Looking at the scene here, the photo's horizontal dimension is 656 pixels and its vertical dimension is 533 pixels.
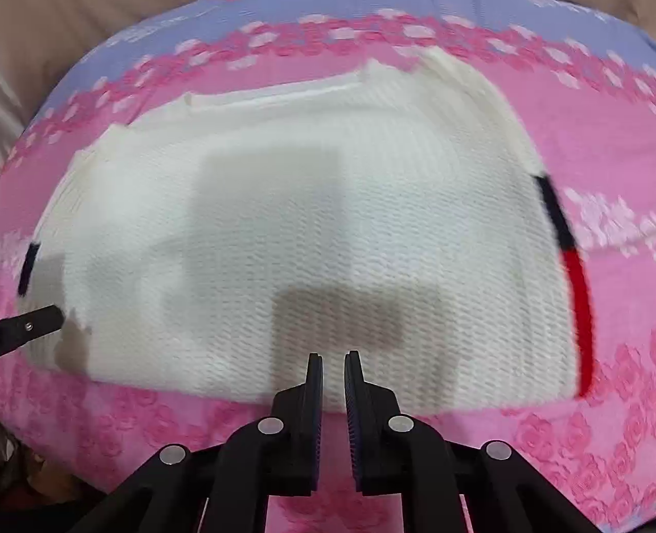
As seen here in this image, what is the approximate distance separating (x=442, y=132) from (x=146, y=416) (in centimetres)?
27.1

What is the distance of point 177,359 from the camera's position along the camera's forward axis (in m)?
0.157

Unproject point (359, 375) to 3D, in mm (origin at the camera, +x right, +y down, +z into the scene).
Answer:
(10, 36, 100)

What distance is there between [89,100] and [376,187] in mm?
468

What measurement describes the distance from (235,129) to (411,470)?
250mm

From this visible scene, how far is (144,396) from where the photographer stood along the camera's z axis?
0.544 ft

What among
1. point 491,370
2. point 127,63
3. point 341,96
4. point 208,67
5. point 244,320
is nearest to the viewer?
point 491,370

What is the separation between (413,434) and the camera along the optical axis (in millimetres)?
70

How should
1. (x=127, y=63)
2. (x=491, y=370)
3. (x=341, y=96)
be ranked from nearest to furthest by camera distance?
(x=491, y=370), (x=341, y=96), (x=127, y=63)

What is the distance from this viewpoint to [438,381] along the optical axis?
0.132 meters

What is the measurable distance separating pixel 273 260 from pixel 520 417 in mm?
163

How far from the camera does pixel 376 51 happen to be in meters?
0.257

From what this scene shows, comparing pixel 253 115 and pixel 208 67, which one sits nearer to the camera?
pixel 253 115

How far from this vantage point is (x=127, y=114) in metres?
0.285

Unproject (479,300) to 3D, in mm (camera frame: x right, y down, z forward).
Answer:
(74, 16, 143)

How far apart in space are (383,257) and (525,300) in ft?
0.255

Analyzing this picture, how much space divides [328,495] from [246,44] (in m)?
0.428

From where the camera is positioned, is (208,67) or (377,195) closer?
(377,195)

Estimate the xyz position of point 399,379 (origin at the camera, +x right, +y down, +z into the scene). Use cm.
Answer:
(3.3, 5.1, 13.5)

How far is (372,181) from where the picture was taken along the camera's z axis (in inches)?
7.18

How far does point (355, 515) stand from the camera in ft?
0.414

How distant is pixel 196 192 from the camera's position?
0.208m

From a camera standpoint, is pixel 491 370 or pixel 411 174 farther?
pixel 411 174
